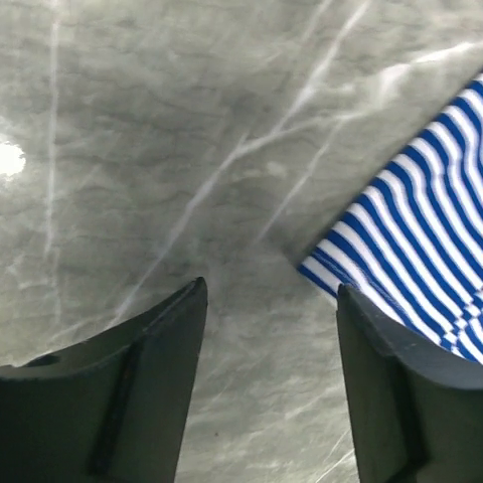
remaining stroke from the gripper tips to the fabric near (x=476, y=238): 4.9 centimetres
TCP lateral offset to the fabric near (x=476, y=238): 10.2 centimetres to the right
